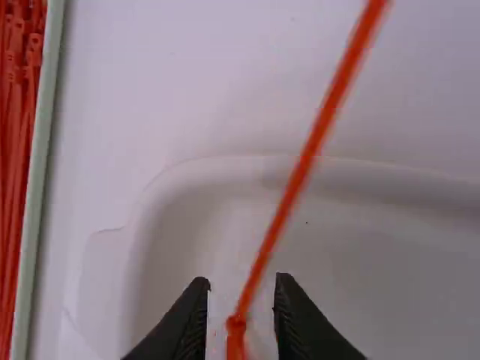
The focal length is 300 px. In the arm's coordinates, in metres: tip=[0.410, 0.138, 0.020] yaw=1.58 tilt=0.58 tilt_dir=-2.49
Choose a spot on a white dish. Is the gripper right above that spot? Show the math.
White dish: at (380, 244)
Where the gripper would land: (282, 254)
Gap right in the image ~ 0.044 m
Gap up in the image ~ 0.008 m
Image right, in the arm's axes = (cos(yaw), sin(yaw)) = (cos(1.58), sin(1.58)) = (-0.009, 1.000)
Image up, in the arm's axes = (-sin(yaw), cos(yaw)) = (-1.000, -0.009)
Move = gap right * image right + gap up * image up = 0.044 * (-0.009, 1.000) + 0.008 * (-1.000, -0.009) = (-0.008, 0.044) m
Goal = tip + move = (0.410, 0.138) + (-0.008, 0.044) = (0.402, 0.182) m
Distance to move = sqrt((-0.008)**2 + 0.044**2) = 0.045 m
Lined up (within 0.02 m)? 0.045 >= 0.02, so no
